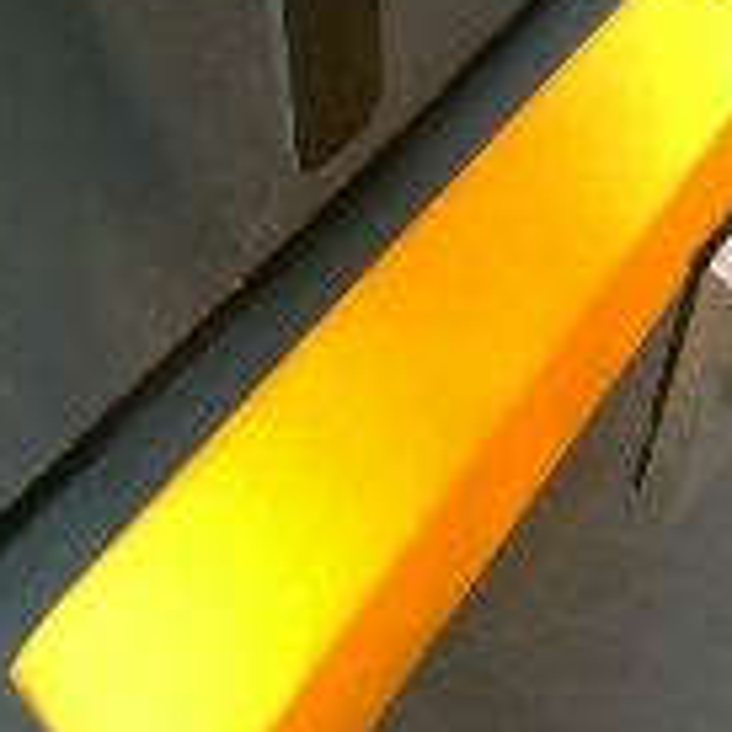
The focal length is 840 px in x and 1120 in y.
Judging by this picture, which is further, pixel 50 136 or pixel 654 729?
pixel 50 136

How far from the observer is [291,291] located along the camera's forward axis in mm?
217

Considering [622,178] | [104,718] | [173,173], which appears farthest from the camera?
[173,173]

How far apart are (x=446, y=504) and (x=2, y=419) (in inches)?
3.79

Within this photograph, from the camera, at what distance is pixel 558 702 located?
6.24 inches

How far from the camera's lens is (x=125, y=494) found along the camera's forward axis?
0.621 feet

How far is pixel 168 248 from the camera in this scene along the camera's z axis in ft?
0.650

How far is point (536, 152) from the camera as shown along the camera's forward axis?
183mm

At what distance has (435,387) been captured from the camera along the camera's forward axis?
0.498 feet

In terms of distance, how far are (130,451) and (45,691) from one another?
0.071 meters

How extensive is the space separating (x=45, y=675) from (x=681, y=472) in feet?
0.334

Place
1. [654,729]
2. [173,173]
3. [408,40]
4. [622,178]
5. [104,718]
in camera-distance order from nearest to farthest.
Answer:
1. [104,718]
2. [654,729]
3. [622,178]
4. [173,173]
5. [408,40]

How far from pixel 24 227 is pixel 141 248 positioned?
0.081 feet

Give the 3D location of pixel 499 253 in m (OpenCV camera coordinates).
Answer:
(0.027, -0.017, 0.168)

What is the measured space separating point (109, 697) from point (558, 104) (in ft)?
0.435

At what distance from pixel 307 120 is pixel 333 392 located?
0.123 ft

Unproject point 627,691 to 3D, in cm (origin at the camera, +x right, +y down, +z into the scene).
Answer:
(5.2, 4.8, 15.9)

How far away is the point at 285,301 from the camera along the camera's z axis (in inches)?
8.46

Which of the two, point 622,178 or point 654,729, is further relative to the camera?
point 622,178

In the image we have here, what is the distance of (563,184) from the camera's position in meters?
0.177

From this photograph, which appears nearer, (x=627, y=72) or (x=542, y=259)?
(x=542, y=259)

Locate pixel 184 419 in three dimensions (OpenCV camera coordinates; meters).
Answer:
(-0.042, 0.010, 0.198)

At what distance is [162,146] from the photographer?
0.198 m
